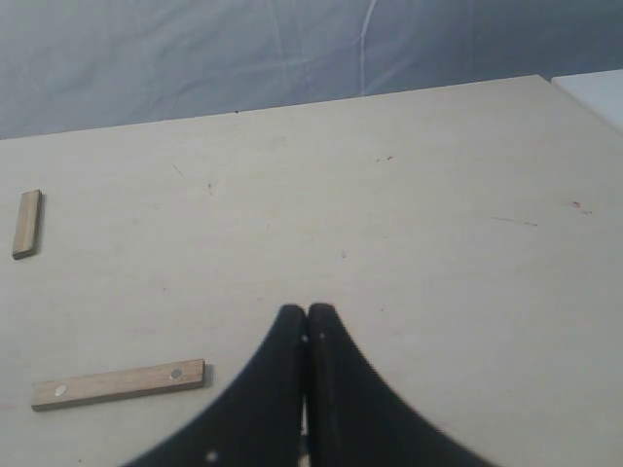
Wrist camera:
Give me the range from the camera to the spot at pixel (396, 353). Give it in inches. Just the number.
12.9
Give the depth of the spot at pixel (294, 64) relative to the camera. Give it in inches. Just the number.
32.9
From where the camera sits, does the spot at pixel (205, 210) lie nearer than the spot at pixel (231, 358)? (yes/no)
No
what depth is the spot at pixel (572, 63) at
Give it in inches. Just the number.
33.6
Distance of the spot at pixel (333, 234) from the lens in inches? Just the number.
17.3
If I'm looking through this camera, how far away is the spot at pixel (615, 83) in inches? Just the number.
26.3
Find the real distance, not the image one, between the spot at pixel (333, 234) and the spot at pixel (615, 83). Give it in inches. Just the number.
19.8
